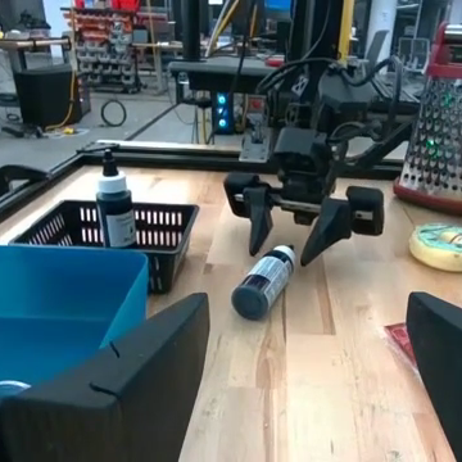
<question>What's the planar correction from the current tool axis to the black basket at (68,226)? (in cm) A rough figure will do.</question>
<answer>left: 24 cm and down: 9 cm</answer>
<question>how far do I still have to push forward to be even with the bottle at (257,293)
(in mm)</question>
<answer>223 mm</answer>
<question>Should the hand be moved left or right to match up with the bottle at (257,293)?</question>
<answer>left</answer>
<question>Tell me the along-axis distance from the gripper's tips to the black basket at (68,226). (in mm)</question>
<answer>337 mm</answer>
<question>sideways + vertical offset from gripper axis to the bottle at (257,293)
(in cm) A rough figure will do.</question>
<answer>left: 2 cm and down: 11 cm</answer>
